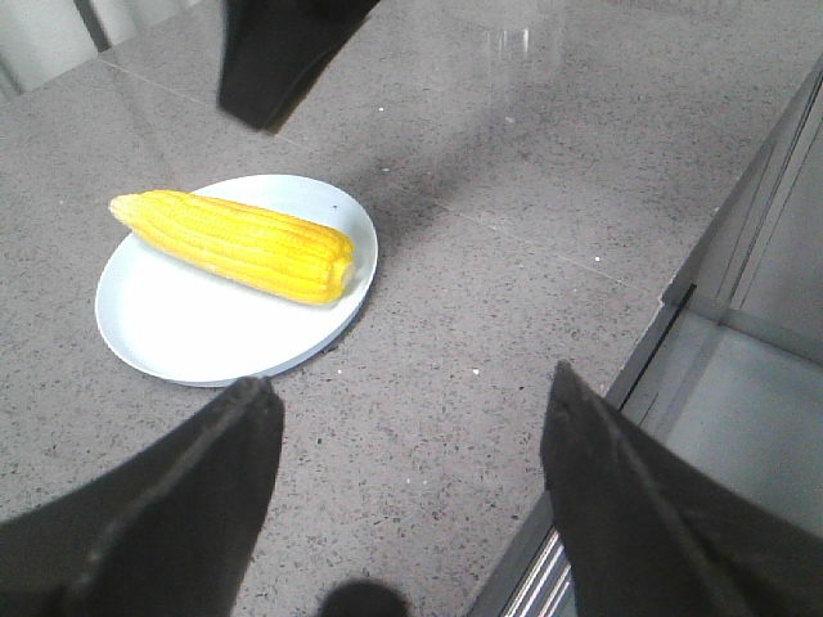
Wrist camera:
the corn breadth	48 millimetres
